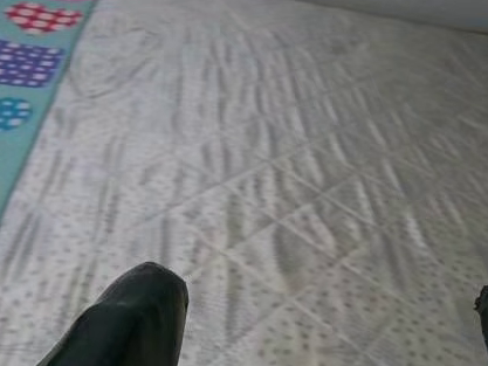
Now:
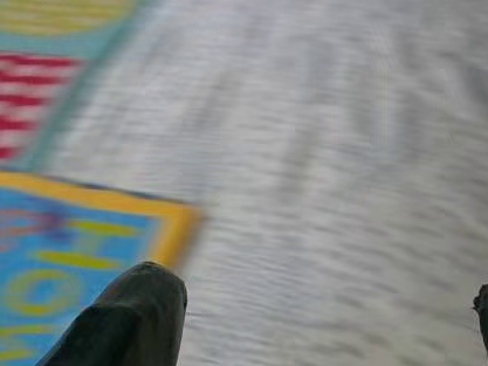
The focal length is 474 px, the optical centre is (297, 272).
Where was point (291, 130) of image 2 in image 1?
hidden
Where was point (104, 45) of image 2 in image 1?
out of view
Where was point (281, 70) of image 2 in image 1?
[131, 255]
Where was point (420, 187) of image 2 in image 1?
[239, 363]
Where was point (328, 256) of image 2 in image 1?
out of view
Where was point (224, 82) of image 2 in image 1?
[83, 274]
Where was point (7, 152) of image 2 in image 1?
out of view
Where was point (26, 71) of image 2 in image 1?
out of view
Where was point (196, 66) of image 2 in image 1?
[57, 258]
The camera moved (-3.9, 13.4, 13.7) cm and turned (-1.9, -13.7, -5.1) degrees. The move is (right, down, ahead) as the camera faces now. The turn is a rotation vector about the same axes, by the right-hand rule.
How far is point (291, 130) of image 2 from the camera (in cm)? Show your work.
Same point in image 1: hidden, so can't triangulate
Depth ≈ 36.6 cm
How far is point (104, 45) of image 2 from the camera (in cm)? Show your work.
Same point in image 1: out of view, so can't triangulate
Depth ≈ 42.6 cm
